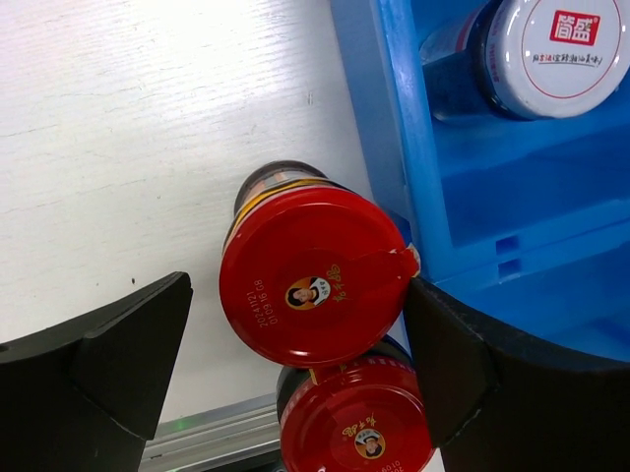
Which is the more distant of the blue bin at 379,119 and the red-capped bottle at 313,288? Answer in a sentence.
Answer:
The blue bin is the farther one.
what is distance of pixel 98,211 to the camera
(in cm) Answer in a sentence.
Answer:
Its depth is about 24.4 cm.
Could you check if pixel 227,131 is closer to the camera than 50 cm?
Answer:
yes
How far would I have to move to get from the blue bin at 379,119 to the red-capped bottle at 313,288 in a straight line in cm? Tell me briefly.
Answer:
approx 9.7 cm
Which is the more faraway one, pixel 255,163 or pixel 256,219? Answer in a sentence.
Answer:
I'd go with pixel 255,163.
